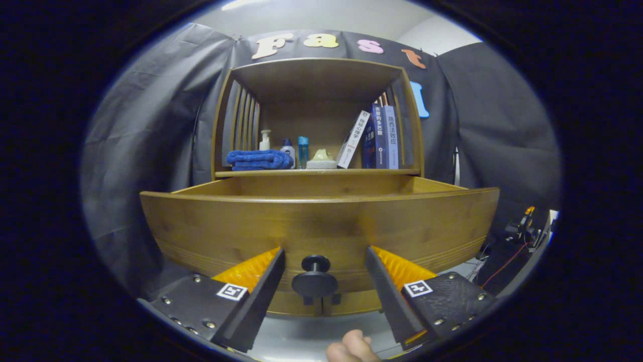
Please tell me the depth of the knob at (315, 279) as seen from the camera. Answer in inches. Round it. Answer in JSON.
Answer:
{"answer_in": 4}
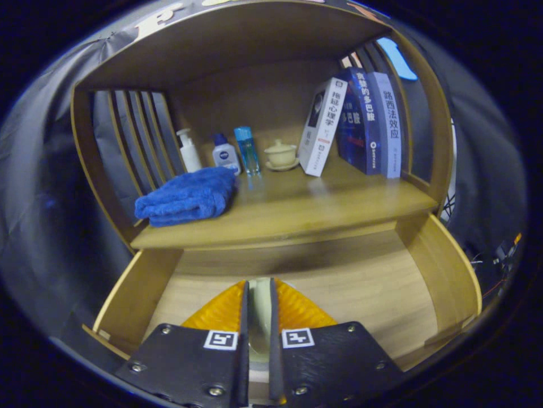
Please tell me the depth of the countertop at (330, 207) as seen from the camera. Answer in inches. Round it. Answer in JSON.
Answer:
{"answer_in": 11}
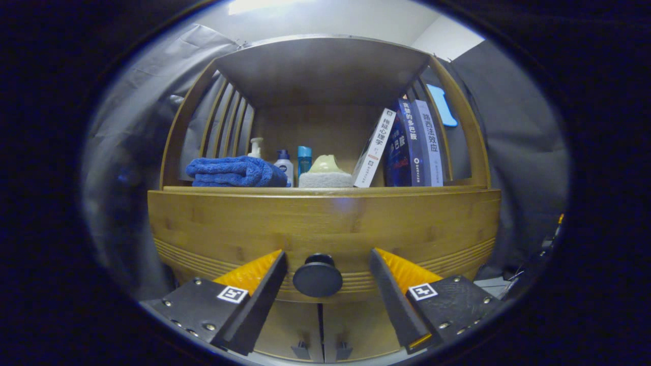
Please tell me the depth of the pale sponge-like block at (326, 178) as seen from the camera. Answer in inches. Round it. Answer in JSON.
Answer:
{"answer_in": 8}
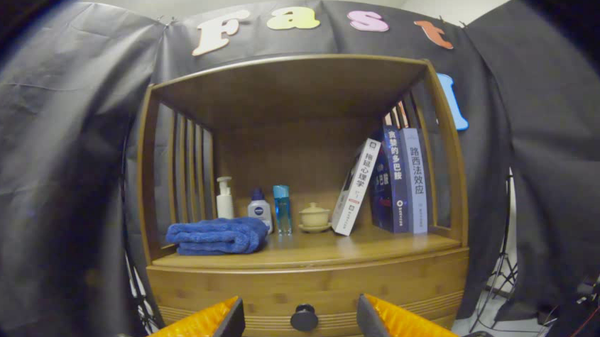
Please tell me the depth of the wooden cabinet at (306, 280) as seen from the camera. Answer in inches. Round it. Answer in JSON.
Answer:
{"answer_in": 11}
